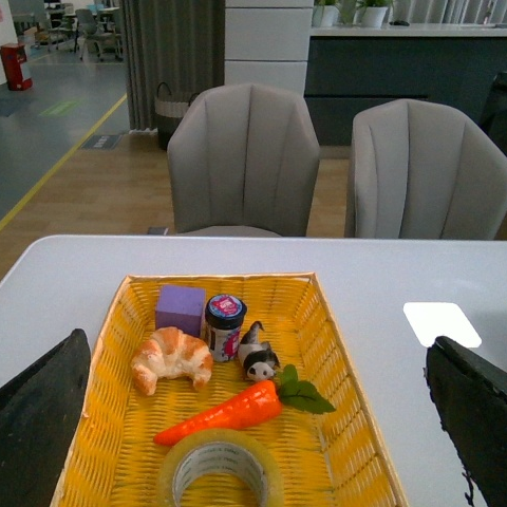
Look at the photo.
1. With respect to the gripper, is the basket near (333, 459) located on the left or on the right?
Right.
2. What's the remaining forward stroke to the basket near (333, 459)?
About 18.7 cm.
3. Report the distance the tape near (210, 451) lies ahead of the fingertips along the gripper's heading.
About 17.3 cm.
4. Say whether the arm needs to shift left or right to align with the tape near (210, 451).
Left.
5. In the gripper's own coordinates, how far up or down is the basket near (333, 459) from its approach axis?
Down by 31.9 cm.
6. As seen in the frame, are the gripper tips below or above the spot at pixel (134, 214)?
Below.
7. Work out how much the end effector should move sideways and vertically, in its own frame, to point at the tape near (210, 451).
Left by 1.4 cm, then down by 28.5 cm.
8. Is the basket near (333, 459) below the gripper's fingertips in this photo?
Yes.
